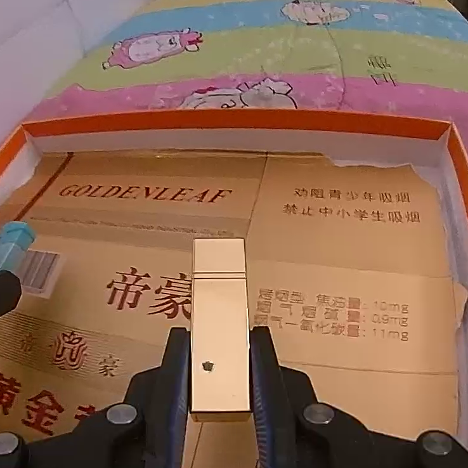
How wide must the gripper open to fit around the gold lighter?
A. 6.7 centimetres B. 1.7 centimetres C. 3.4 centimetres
B
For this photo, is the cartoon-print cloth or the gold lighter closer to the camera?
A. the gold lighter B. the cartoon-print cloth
A
